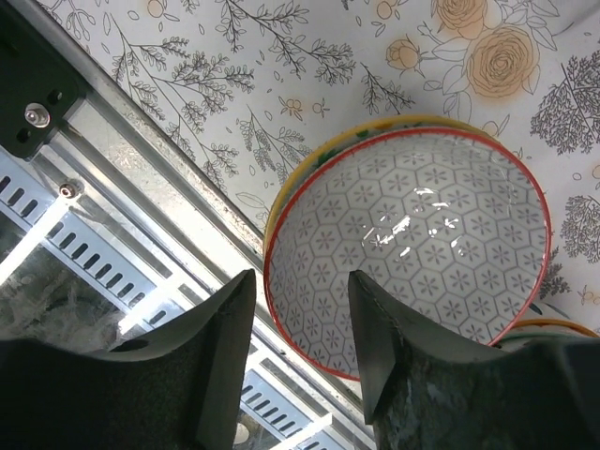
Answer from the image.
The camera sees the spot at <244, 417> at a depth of 32.9 cm.
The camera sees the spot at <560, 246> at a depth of 25.6 cm.
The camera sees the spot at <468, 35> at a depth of 20.8 cm.
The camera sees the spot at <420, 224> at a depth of 17.8 cm.
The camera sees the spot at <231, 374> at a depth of 9.6 cm.
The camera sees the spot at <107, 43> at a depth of 21.7 cm.
